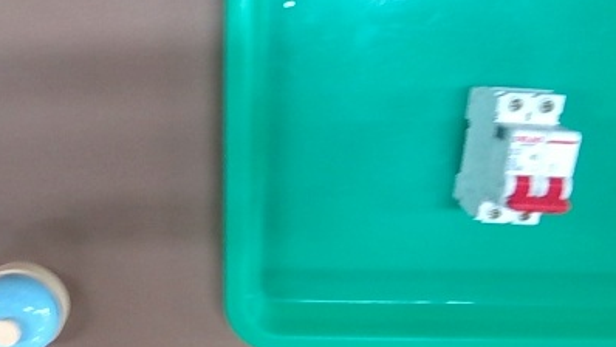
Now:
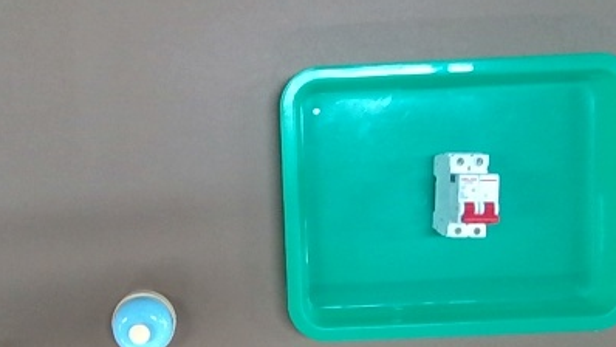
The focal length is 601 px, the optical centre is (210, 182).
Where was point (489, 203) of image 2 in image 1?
[557, 180]
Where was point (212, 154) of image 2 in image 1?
[121, 65]
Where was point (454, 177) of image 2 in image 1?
[502, 131]
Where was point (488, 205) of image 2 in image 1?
[554, 182]
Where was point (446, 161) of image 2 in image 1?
[491, 101]
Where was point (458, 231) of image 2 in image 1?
[496, 214]
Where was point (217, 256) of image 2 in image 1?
[127, 220]
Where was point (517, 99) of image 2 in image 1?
out of view
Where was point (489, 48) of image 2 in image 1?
out of view
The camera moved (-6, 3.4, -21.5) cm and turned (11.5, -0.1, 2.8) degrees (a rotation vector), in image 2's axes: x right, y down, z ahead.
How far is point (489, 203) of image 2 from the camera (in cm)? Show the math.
Match in image 1: (557, 180)
Lens distortion: small
With the camera's turn undone = (557, 180) rotated by (-11.5, 0.1, -2.8) degrees = (567, 285)
Disparity in y = 285 - 203 = 82 px
Pixels from centre = 285 - 182 = 103 px
Depth = (focal length × move down - pixels from centre × move ahead) / disparity = (601 × 3.4 - 103 × (-21.5)) / 82 = (2043.4 - (-2214.5)) / 82 = 4257.9 / 82 = 51.9 cm
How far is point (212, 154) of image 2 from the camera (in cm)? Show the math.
Match in image 1: (121, 65)
Lens distortion: small
With the camera's turn undone = (121, 65) rotated by (-11.5, 0.1, -2.8) degrees = (121, 191)
Disparity in x = 121 - 212 = -91 px
Pixels from centre = 121 - 210 = -89 px
Depth = (focal length × move right - pixels from centre × move ahead) / disparity = (601 × (-6) - (-89) × (-21.5)) / (-91) = (-3606 - 1913.5) / (-91) = -5519.5 / (-91) = 60.7 cm
